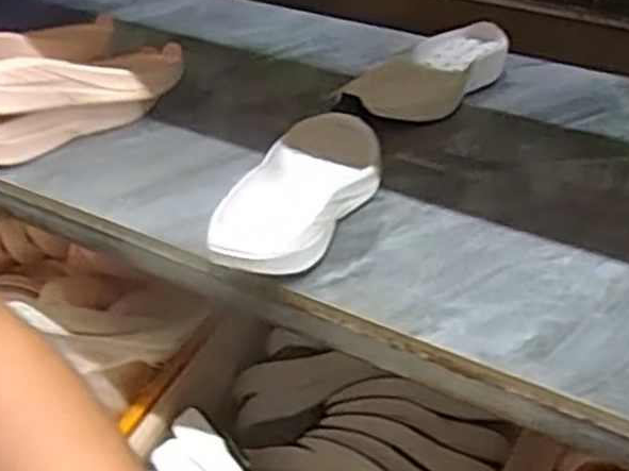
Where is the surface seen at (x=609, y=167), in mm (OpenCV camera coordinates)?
(313, -73, 854)

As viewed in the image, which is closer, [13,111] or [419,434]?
[13,111]

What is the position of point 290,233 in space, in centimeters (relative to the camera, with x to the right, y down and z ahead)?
(-1.9, -0.2, 63.2)

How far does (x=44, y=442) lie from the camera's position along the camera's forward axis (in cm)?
36.6

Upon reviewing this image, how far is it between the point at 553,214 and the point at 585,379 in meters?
0.32

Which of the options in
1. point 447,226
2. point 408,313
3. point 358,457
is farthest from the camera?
point 358,457

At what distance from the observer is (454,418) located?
1.14m

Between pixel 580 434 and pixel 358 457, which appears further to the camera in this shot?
pixel 358 457

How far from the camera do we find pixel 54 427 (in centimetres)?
37.0

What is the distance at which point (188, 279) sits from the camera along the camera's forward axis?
2.264 feet

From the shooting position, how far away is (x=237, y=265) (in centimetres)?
61.1

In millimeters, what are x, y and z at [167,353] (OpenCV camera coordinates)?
(-196, 157, 1069)

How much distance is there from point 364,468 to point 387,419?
0.08 meters

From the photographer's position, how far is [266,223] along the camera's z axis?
639mm

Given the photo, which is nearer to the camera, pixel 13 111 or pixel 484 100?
pixel 13 111

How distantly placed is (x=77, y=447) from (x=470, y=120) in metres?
0.69

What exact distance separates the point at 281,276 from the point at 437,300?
12.4 cm

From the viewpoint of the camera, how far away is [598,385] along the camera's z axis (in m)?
0.55

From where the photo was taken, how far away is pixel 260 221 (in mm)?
642

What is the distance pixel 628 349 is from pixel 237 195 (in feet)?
1.07

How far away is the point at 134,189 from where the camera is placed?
2.485ft

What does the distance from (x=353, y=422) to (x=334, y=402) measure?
0.148 ft

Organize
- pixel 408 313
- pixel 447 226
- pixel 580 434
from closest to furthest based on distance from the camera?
pixel 580 434 → pixel 408 313 → pixel 447 226
